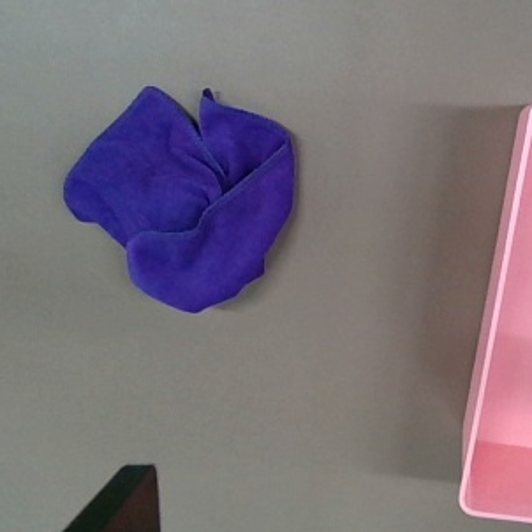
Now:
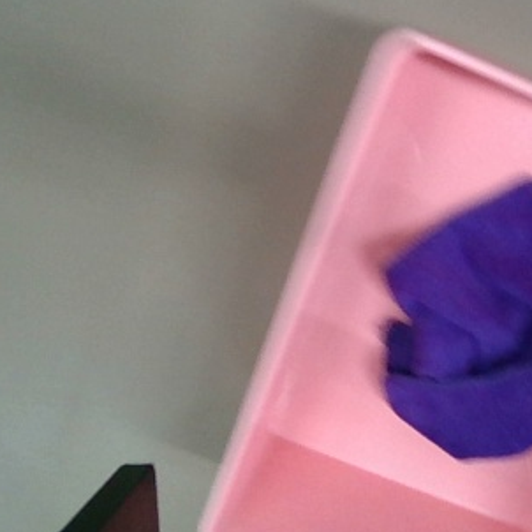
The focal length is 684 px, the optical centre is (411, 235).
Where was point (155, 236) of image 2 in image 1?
[356, 299]
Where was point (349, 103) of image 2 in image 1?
[480, 163]
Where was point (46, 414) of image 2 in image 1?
[285, 473]
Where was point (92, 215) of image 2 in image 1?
[307, 295]
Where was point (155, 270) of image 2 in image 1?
[359, 325]
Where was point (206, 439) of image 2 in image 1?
[417, 459]
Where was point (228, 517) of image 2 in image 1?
[470, 490]
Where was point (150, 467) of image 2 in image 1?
on the gripper
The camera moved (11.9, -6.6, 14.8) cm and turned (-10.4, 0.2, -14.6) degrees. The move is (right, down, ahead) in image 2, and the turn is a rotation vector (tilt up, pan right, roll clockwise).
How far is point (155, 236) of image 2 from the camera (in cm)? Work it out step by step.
Same point in image 1: (356, 299)
Lens distortion: small
With the camera's turn undone = (356, 299) rotated by (10.4, -0.2, 14.6) degrees = (355, 160)
Shift in x = 355 - 155 = 200 px
Pixels from centre = 355 - 411 = -56 px
Depth = (focal length * move right - pixels from centre * move ahead) / shift = (684 * 11.9 - (-56) * 14.8) / 200 = (8139.6 - (-828.8)) / 200 = 8968.4 / 200 = 44.8 cm
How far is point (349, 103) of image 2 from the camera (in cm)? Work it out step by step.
Same point in image 1: (480, 163)
Lens distortion: small
With the camera's turn undone = (480, 163) rotated by (10.4, -0.2, 14.6) degrees = (512, 56)
Shift in x = 512 - 349 = 163 px
Pixels from centre = 512 - 411 = 101 px
Depth = (focal length * move right - pixels from centre * move ahead) / shift = (684 * 11.9 - 101 * 14.8) / 163 = (8139.6 - 1494.8) / 163 = 6644.8 / 163 = 40.8 cm
